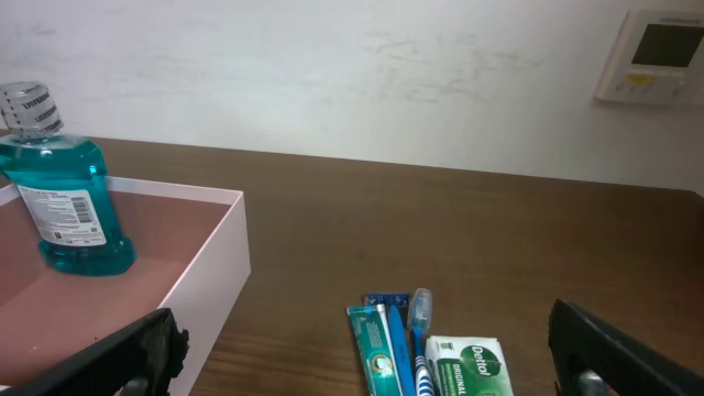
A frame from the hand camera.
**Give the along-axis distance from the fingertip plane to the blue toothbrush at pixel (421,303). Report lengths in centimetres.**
Approximately 16.9 cm.

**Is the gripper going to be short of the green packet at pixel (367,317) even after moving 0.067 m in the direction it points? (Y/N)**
Y.

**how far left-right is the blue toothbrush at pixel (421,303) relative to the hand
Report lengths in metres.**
Something like 0.062 m right.

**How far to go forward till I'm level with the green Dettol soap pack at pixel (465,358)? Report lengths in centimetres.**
Estimated 11.0 cm.

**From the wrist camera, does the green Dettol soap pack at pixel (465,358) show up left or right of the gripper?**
Right, judging by the image.

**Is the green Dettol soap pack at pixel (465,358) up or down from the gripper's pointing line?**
Move the gripper down.

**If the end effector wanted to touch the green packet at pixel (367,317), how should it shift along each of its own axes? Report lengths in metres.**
You'd move 0.015 m right, 0.150 m down and 0.163 m forward.

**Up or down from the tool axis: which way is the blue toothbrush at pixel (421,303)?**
It's down in the gripper's frame.

